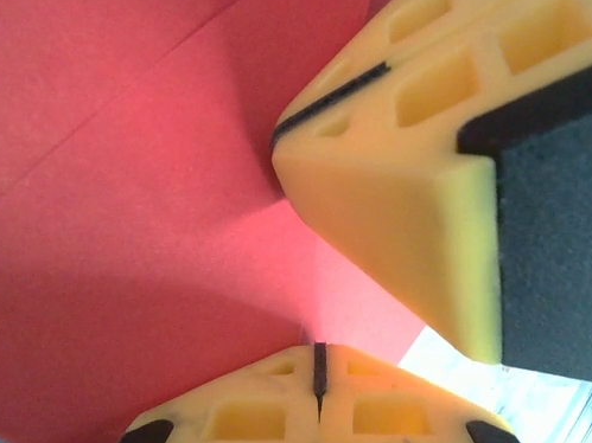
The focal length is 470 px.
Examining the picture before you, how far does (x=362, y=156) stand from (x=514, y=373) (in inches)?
6.01

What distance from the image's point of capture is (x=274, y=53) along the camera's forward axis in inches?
2.81

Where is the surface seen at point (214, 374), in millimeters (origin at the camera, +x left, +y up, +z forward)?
(14, -26, 80)

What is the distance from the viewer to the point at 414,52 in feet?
0.193

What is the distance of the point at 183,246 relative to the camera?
70 millimetres

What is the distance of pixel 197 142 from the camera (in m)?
0.067

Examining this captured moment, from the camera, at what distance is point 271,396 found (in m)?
0.071

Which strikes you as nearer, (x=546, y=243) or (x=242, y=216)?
(x=546, y=243)

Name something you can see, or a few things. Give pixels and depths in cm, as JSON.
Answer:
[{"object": "paper", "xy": [106, 151], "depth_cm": 6.0}]

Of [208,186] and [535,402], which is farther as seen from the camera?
[535,402]

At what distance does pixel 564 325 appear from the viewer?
2.00 inches

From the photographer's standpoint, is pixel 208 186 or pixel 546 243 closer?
pixel 546 243

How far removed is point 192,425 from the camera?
64mm

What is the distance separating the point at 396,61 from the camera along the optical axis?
0.060 m

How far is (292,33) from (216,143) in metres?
0.022

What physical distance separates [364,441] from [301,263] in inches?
1.35

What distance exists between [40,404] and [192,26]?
0.178 ft

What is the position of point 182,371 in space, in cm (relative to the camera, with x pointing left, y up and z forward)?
(1.8, -2.4, 7.6)
